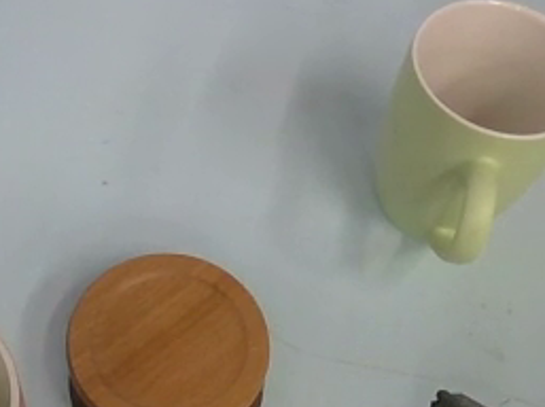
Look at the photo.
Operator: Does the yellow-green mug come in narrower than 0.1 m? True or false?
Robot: True
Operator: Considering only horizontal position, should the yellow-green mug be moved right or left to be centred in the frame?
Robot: Left
